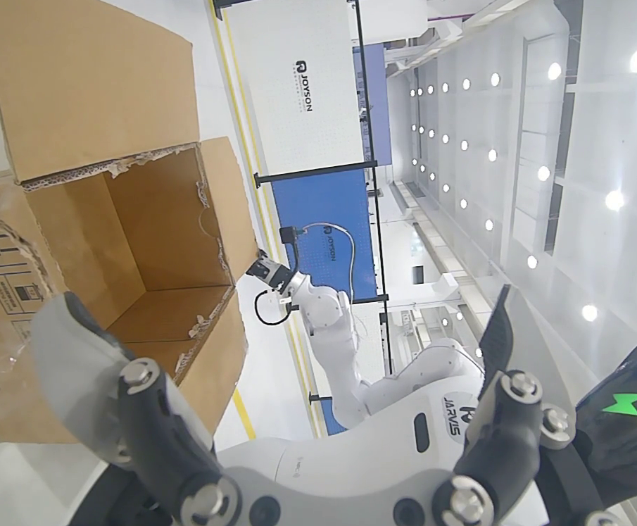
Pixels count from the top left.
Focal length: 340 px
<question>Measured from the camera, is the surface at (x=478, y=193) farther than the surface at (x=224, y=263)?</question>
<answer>Yep</answer>
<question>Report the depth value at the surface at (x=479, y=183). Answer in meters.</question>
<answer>It's roughly 7.87 m from the lens.</answer>
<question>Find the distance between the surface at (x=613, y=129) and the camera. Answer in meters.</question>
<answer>Close to 4.58 m.</answer>
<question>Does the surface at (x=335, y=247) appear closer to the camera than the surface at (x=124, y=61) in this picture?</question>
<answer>Nope</answer>
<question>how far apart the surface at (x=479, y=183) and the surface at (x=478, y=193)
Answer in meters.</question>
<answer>Around 0.23 m.</answer>
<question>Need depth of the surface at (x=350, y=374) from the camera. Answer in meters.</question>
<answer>It's about 0.78 m away.</answer>
